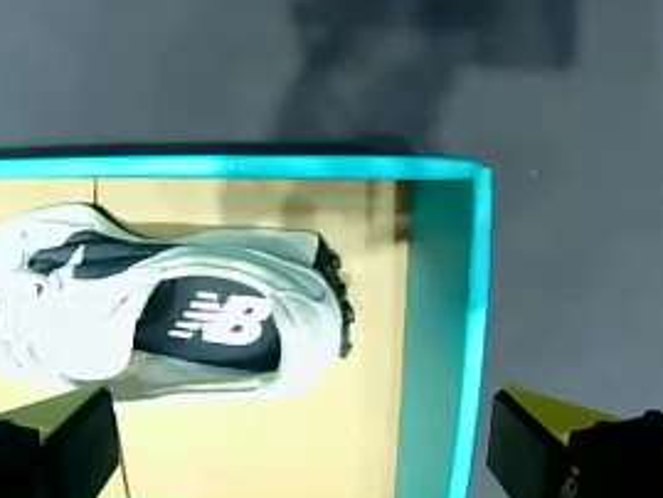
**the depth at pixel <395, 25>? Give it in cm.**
The depth is 32.2 cm.

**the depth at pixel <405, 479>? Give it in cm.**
The depth is 33.8 cm.

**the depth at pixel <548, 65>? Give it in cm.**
The depth is 32.9 cm.

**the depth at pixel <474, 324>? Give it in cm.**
The depth is 21.5 cm.

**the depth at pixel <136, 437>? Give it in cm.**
The depth is 36.1 cm.

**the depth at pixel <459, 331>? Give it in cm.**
The depth is 22.7 cm.

